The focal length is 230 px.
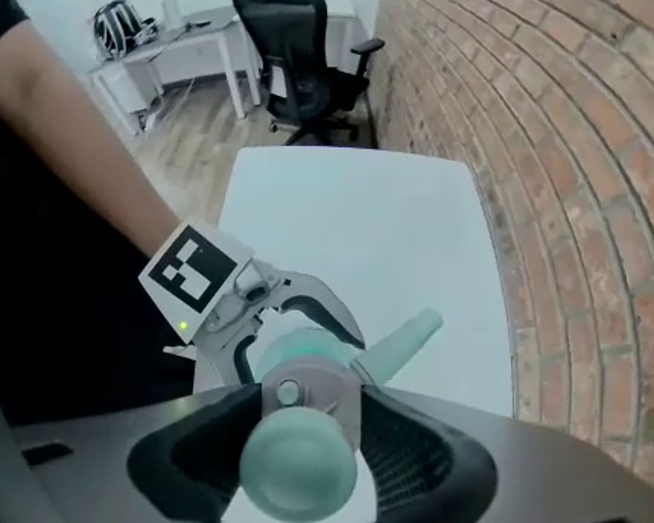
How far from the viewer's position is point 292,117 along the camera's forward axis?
1152 millimetres

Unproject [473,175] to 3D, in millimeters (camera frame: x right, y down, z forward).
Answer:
(380, -225, 531)

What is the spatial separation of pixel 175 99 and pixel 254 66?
1017 mm

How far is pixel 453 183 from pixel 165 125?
2.355 meters

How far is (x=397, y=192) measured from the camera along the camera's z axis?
19.58 inches

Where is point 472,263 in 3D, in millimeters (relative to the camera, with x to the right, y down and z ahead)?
(304, 2, 442)

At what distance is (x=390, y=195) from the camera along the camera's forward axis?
0.493 metres

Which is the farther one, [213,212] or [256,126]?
[256,126]

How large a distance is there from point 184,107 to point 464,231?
2.529 meters

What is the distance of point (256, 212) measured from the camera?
458 mm

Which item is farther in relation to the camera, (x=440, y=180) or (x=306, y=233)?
(x=440, y=180)

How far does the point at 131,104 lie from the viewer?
61.09 inches

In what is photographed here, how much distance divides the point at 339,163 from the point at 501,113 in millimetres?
394

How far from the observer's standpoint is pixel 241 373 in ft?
0.602

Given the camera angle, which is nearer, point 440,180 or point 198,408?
point 198,408

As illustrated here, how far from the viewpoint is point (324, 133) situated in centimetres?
149.5

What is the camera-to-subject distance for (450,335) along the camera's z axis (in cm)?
38.5

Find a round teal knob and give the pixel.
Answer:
[298, 467]
